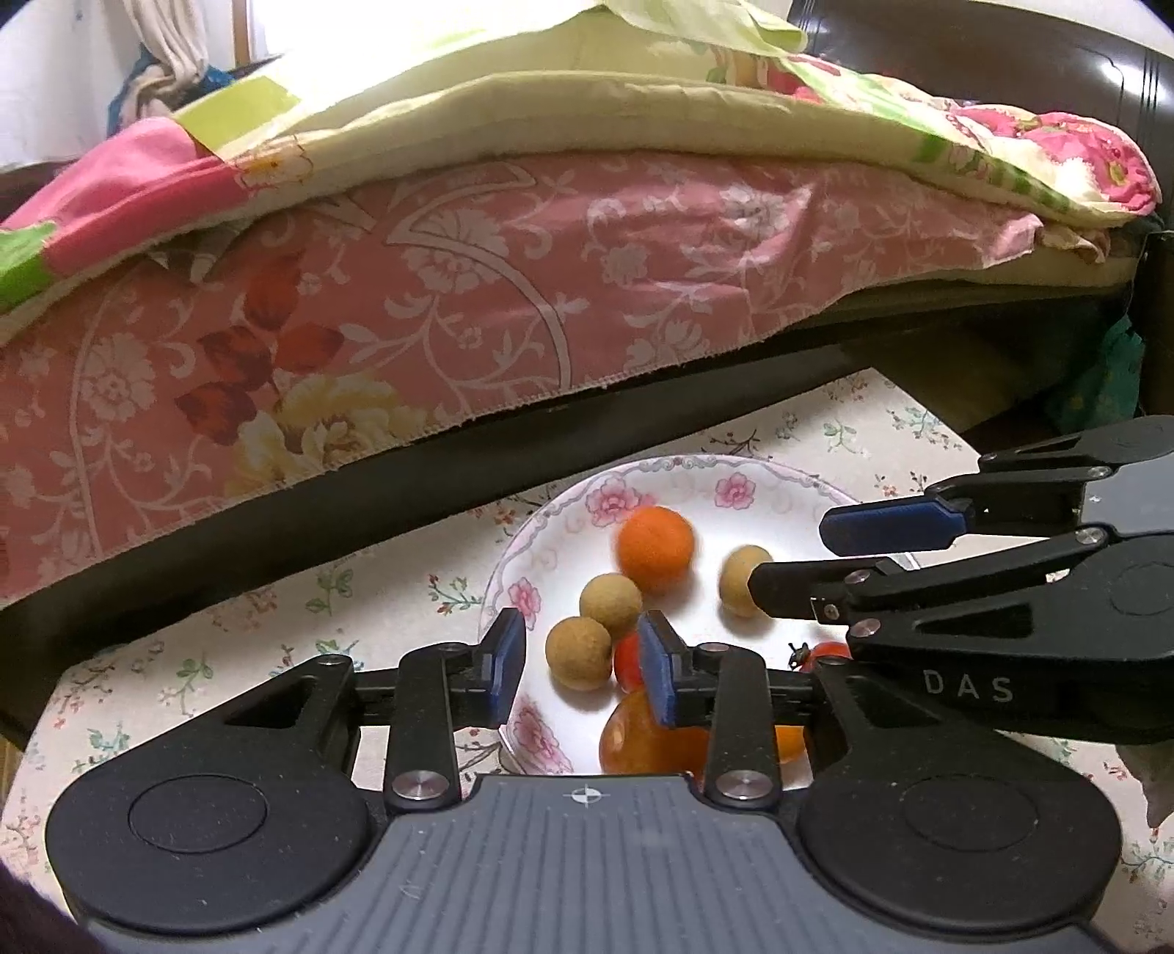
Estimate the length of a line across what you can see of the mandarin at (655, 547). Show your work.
True size ≈ 3.6 cm
Edge pixels: (626, 518), (687, 580)
Size in the image = √((687 − 626)² + (580 − 518)²) = 87 px
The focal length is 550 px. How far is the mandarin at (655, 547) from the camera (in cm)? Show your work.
Depth = focal length × true size ÷ size in the image = 550 × 3.6 ÷ 87 = 22.8 cm
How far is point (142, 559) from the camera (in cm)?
20.5
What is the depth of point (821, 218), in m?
0.276
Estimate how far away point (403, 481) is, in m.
0.255
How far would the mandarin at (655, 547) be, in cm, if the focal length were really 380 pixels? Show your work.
Depth = focal length × true size ÷ size in the image = 380 × 3.6 ÷ 87 = 15.7 cm
